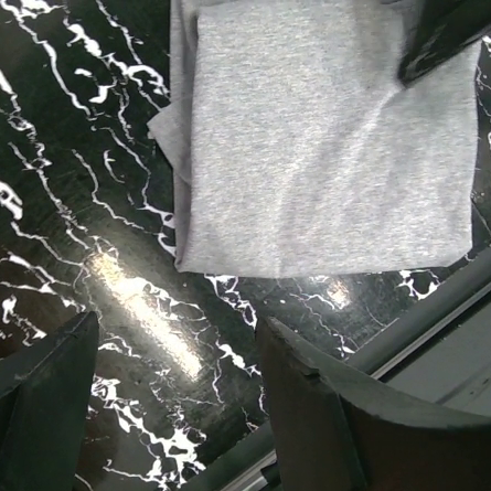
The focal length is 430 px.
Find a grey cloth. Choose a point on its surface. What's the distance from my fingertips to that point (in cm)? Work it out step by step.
Where the fingertips would meet: at (176, 324), depth ≈ 14.9 cm
Grey cloth: at (317, 168), depth ≈ 32.5 cm
Ahead = object depth - fingertip depth = 32.5 - 14.9 = 17.6 cm
Right of the fingertips ≈ 10.4 cm
Down from the fingertips ≈ -9.6 cm
Straight-line distance = √(ahead² + right² + down²) = √(17.6² + 10.4² + (-9.6)²) = 22.6 cm
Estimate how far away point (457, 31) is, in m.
0.249
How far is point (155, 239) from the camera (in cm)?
35.2
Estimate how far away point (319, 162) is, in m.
0.324
